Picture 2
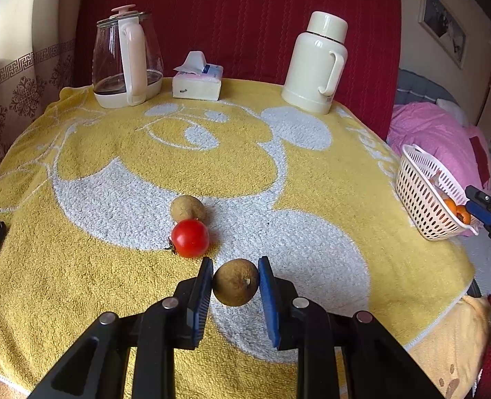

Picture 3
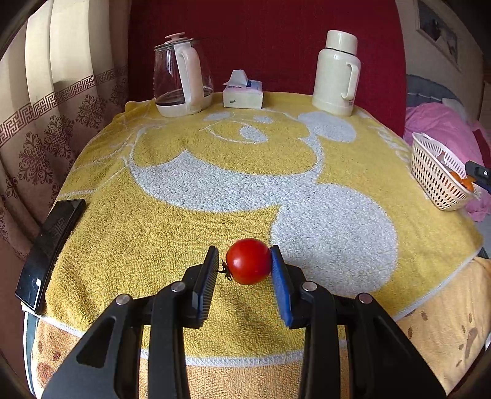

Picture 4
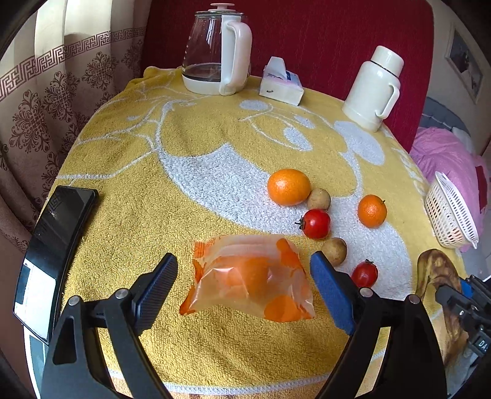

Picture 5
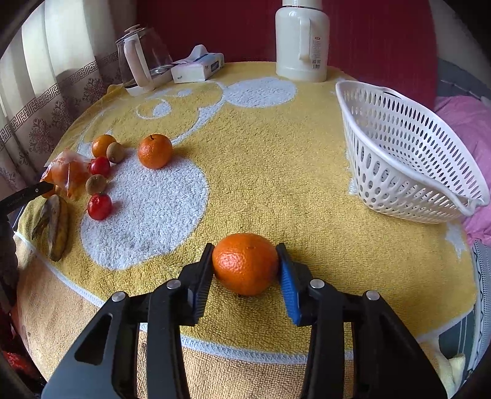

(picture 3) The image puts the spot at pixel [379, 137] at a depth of 0.340 meters.
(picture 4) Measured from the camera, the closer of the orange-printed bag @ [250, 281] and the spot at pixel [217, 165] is the orange-printed bag @ [250, 281].
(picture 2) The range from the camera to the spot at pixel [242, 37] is 0.727 meters.
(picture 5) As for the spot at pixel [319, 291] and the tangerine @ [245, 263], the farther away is the tangerine @ [245, 263].
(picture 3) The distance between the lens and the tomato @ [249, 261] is 0.105 meters.
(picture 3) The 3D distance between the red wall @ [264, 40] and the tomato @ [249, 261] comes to 1.040 meters.
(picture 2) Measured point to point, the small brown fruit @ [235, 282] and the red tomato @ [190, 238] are 0.053 meters apart.
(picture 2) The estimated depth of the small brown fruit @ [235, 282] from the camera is 0.108 meters.
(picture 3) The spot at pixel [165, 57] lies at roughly 0.295 meters from the camera.
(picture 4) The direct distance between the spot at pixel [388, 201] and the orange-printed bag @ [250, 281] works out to 0.274 meters.
